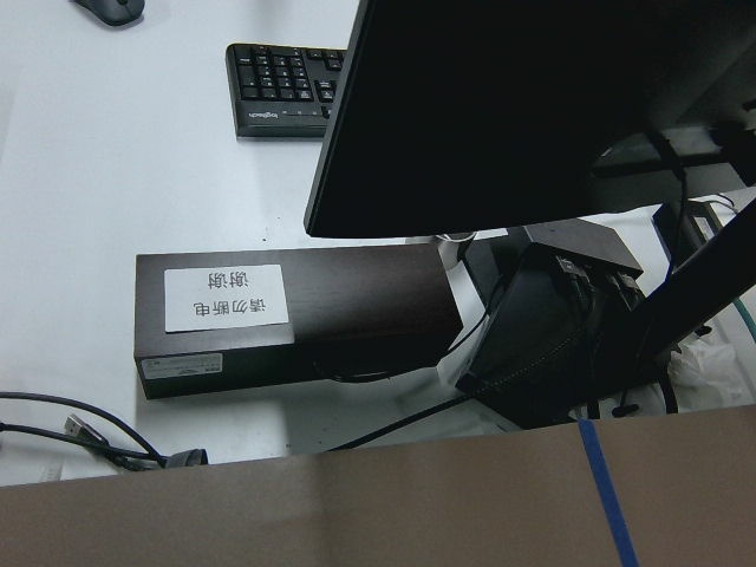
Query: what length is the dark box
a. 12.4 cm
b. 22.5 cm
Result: b
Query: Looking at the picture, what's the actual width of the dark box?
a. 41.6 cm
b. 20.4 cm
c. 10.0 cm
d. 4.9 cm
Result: c
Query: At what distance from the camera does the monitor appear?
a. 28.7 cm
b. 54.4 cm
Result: a
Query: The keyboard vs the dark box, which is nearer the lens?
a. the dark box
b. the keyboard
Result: a
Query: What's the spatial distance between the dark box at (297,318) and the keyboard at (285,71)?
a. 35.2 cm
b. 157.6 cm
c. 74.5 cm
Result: a
